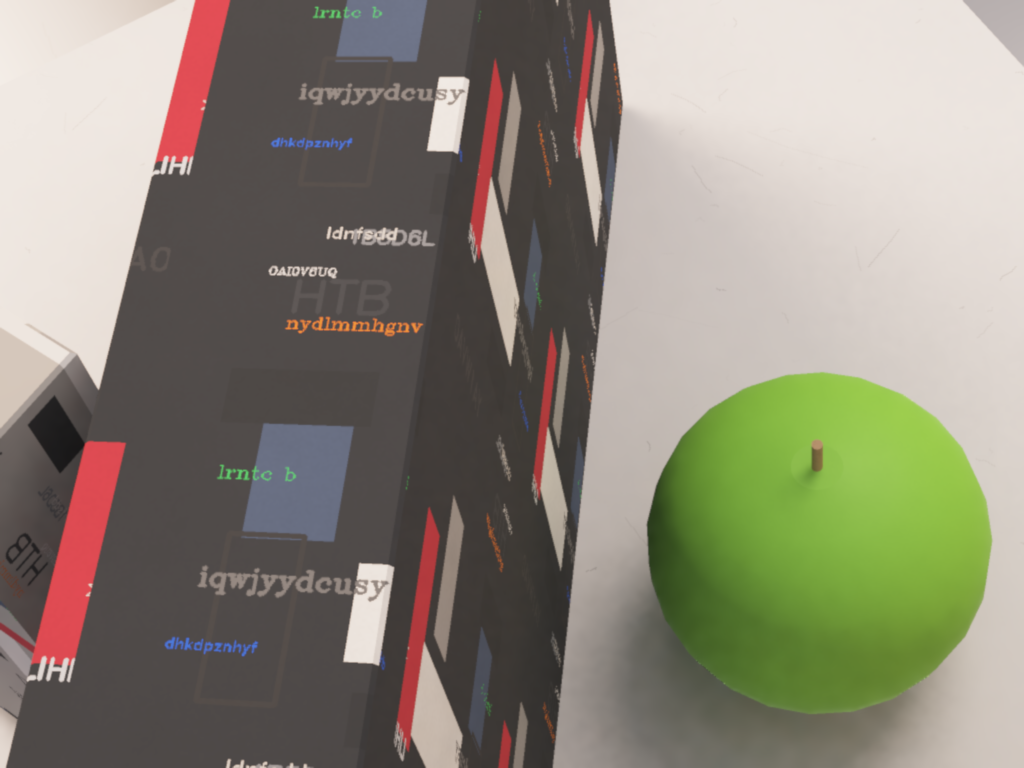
<question>Which one is closer to the lens, the surface at column 328, row 82 or the surface at column 642, row 480, in this image? Tell me briefly.</question>
<answer>Looks like the surface at column 328, row 82.</answer>
<question>What's the range from the camera to the surface at column 696, row 324? Tell me briefly.</question>
<answer>56 centimetres.</answer>
<question>farther from camera: the surface at column 6, row 701 or the surface at column 67, row 424? Tell me briefly.</question>
<answer>Looks like the surface at column 6, row 701.</answer>
<question>Please tell me the depth of the surface at column 346, row 489 as seen from the camera. Tell me briefly.</question>
<answer>Its depth is about 33 centimetres.</answer>
<question>Depth of the surface at column 71, row 652 from the viewer? Tell me briefly.</question>
<answer>The depth is 32 centimetres.</answer>
<question>Work out how far the surface at column 696, row 324 is from the surface at column 642, row 480. Tell me briefly.</question>
<answer>The distance is about 5 centimetres.</answer>
<question>how far away is the surface at column 6, row 701 from the surface at column 71, row 652
Tell me briefly.</question>
<answer>Close to 20 centimetres.</answer>
